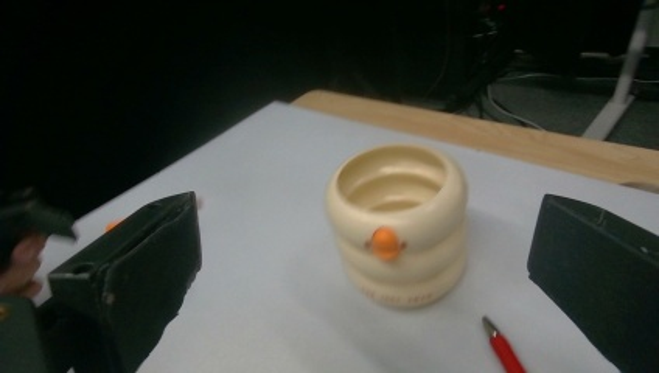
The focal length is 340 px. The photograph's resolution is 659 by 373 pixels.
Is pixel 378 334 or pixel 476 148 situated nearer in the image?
pixel 378 334

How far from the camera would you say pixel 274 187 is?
1.429 feet

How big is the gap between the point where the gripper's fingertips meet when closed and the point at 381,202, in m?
0.173

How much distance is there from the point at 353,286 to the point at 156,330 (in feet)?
0.780

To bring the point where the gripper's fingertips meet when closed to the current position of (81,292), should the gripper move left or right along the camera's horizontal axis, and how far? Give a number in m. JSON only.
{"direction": "left", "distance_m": 0.049}

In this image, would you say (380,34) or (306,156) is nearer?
(306,156)

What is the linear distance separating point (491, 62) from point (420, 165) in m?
1.765

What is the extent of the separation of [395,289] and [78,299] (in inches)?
8.58

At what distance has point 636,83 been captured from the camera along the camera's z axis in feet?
4.669

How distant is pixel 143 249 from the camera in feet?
0.212

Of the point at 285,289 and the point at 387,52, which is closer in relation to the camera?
the point at 285,289

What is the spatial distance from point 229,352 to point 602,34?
1.976m

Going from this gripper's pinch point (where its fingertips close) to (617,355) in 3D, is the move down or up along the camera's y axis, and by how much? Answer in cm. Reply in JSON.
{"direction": "down", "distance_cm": 2.7}

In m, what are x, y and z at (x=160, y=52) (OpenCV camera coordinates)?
(-0.435, -0.347, 0.869)

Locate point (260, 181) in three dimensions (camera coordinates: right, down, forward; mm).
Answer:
(-92, -7, 453)

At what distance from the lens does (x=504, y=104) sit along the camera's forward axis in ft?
5.252

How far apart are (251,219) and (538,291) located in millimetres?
289

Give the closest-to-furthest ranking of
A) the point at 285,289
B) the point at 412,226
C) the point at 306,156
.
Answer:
the point at 412,226 → the point at 285,289 → the point at 306,156

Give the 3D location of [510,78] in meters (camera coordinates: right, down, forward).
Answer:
(0.957, -0.568, 1.771)

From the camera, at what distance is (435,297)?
9.96 inches

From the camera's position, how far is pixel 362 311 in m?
0.272

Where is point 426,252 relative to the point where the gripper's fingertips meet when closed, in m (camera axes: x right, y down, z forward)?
(0.056, 0.038, 0.112)

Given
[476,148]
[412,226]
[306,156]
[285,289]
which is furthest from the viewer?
[306,156]

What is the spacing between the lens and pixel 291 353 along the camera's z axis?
0.259m

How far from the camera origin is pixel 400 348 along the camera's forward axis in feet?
0.796

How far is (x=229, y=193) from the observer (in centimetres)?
44.7

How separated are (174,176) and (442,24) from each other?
1.225m
